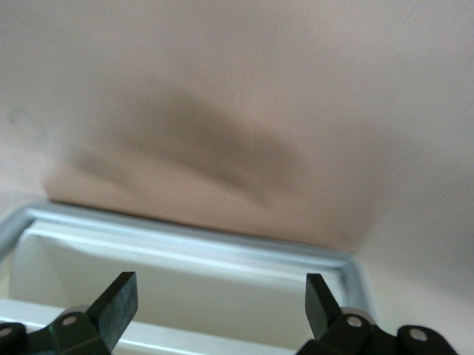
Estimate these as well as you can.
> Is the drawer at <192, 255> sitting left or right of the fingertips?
left
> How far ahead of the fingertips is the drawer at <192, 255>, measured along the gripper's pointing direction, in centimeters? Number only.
5.7
